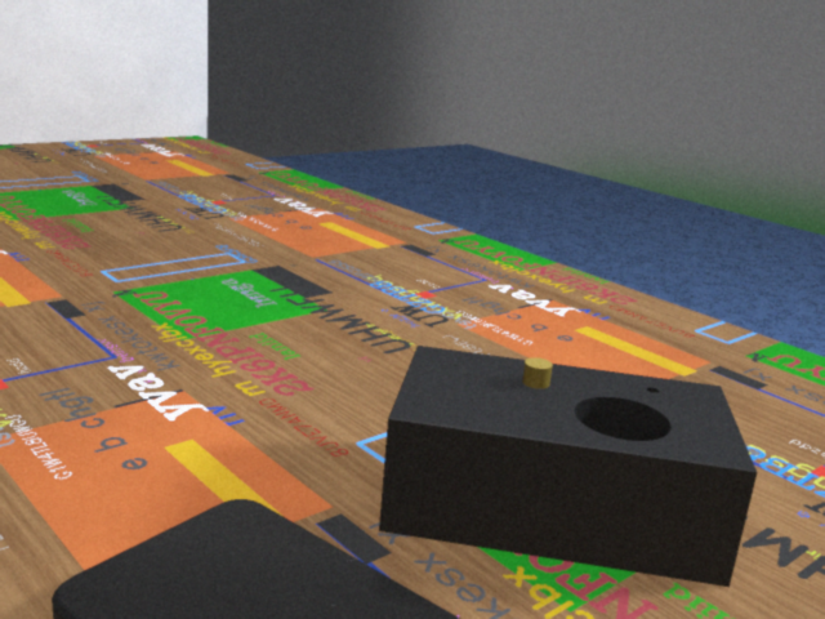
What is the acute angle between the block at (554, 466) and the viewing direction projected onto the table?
83°
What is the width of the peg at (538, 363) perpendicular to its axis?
0.010 m
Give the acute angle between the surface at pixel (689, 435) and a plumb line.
90°
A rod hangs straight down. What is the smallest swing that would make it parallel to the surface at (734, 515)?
0°
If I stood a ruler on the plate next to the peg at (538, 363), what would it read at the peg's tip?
0.008 m
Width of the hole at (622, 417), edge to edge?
0.033 m
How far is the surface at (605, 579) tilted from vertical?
90°
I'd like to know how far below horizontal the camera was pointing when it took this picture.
20°
